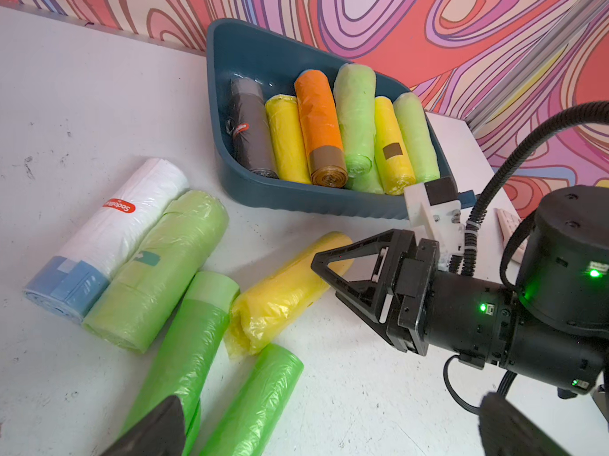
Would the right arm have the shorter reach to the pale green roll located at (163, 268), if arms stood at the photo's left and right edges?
no
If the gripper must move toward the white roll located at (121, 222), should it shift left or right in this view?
left
